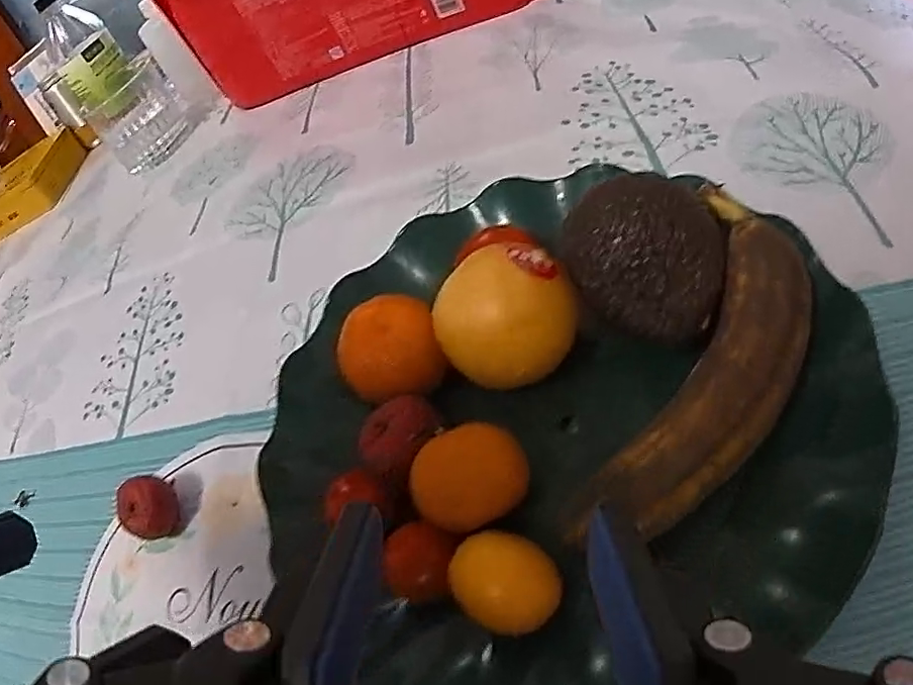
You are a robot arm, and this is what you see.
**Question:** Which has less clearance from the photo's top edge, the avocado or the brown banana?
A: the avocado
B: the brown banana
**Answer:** A: the avocado

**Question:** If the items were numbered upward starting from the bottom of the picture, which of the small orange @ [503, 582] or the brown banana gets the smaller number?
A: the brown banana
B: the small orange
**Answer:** B: the small orange

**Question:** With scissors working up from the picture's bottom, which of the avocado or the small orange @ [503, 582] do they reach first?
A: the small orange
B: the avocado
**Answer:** A: the small orange

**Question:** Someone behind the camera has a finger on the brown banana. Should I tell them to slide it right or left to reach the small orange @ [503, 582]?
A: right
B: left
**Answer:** B: left

